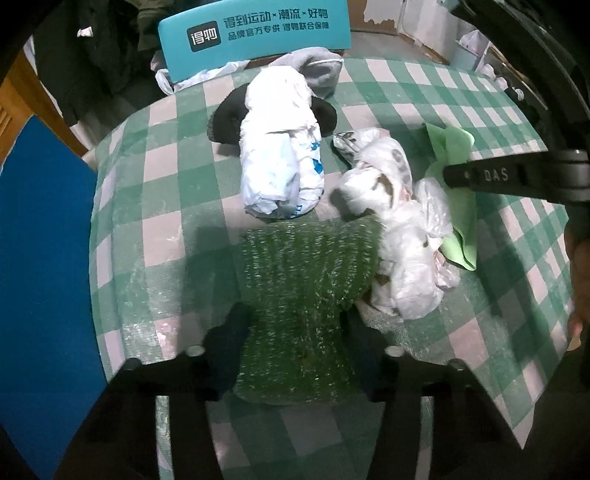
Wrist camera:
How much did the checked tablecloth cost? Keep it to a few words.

Can't tell from the photo.

Is the spot at pixel column 446, row 305 less than 90 mm away from where the picture was taken? Return JSON.

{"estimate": false}

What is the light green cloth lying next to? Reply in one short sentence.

It is lying next to the crumpled white plastic bag.

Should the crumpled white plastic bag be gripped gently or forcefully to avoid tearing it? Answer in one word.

Gently

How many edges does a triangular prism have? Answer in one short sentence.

A triangular prism has nine edges.

